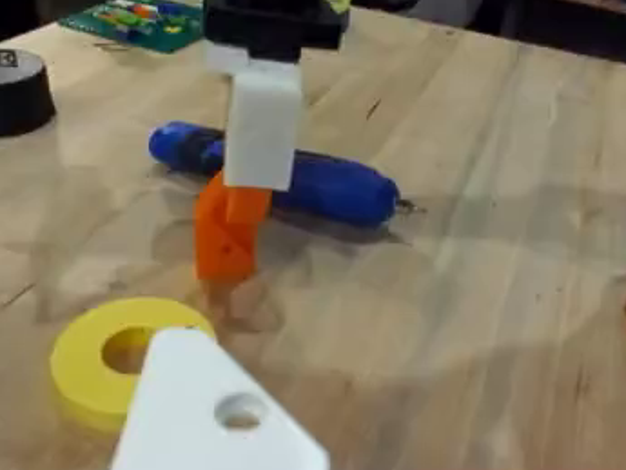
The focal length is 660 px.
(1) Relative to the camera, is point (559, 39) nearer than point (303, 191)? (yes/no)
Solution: no
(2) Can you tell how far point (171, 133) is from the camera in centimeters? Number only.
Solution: 53.4
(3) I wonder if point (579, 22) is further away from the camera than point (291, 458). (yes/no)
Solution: yes
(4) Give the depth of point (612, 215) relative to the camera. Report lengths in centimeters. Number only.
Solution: 55.5
